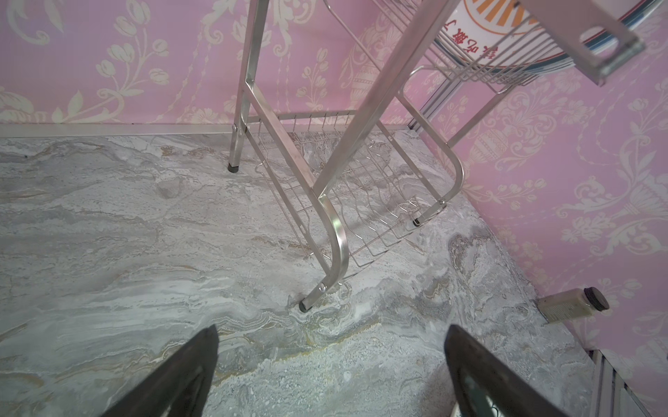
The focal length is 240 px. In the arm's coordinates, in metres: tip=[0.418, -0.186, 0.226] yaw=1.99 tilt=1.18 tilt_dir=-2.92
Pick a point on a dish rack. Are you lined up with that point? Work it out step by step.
Dish rack: at (353, 204)
Spot straight below the gripper: (240, 379)
Offset right in the picture ≈ 0.154 m
Offset up in the picture ≈ 0.267 m
Picture right, in the arm's axes = (cos(yaw), sin(yaw)) = (cos(1.99), sin(1.99)) = (-0.407, 0.913)
Picture up, in the arm's axes = (-sin(yaw), cos(yaw)) = (-0.913, -0.407)
Move = offset right × picture right + offset up × picture up = 0.154 × (-0.407, 0.913) + 0.267 × (-0.913, -0.407) = (-0.306, 0.032) m
New position = tip + move = (0.418, -0.186) + (-0.306, 0.032) = (0.112, -0.154) m
Distance to move = √((-0.306)² + 0.032²) = 0.308 m
Lined up (within 0.02 m)? 0.308 ≥ 0.02, so no
